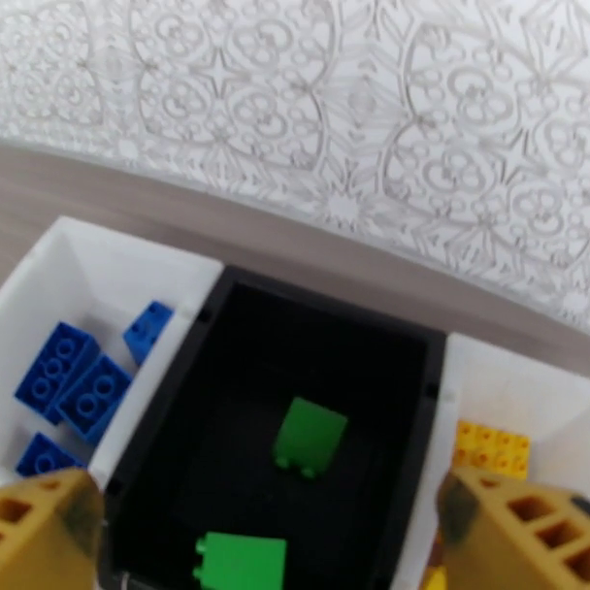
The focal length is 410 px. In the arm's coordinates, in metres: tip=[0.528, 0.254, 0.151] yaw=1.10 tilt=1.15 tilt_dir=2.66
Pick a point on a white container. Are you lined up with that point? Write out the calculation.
White container: at (89, 278)
Spot straight below the gripper: (276, 537)
Offset right in the picture ~ -0.127 m
Offset up in the picture ~ 0.154 m
Picture right, in the arm's axes = (cos(yaw), sin(yaw)) = (cos(1.10), sin(1.10)) = (0.454, 0.891)
Picture up, in the arm's axes = (-sin(yaw), cos(yaw)) = (-0.891, 0.454)
Move = offset right * picture right + offset up * picture up = -0.127 * (0.454, 0.891) + 0.154 * (-0.891, 0.454) = (-0.195, -0.043) m
New position = tip + move = (0.528, 0.254) + (-0.195, -0.043) = (0.333, 0.211) m
Length of the move = sqrt((-0.195)**2 + (-0.043)**2) = 0.200 m
Lined up (within 0.02 m)? 0.200 >= 0.02, so no
